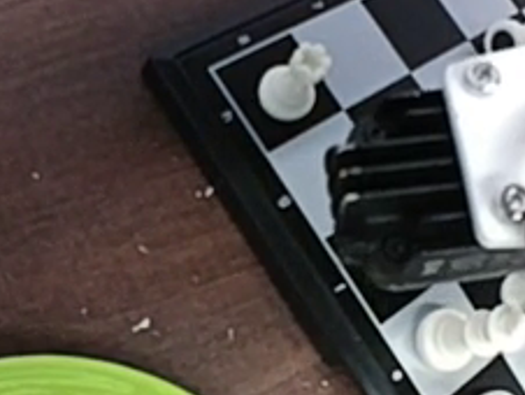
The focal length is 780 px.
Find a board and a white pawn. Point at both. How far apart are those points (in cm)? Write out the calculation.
Board: pixel (410, 17), depth ≈ 27.5 cm
White pawn: pixel (284, 89), depth ≈ 24.2 cm
Difference across the image ≈ 5.5 cm
Depth difference = 27.5 - 24.2 = 3.3 cm
Total distance = sqrt(difference across the image^2 + depth difference^2) = sqrt(5.5^2 + 3.3^2) = 6.4 cm
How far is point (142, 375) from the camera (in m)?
0.207
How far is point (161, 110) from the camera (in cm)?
25.0
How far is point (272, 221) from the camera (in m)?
0.235
